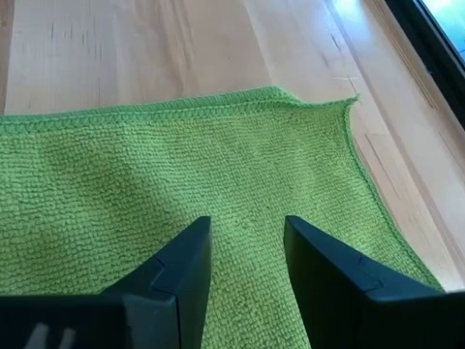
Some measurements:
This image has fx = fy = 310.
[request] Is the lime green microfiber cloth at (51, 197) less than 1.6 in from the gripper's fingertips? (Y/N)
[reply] N
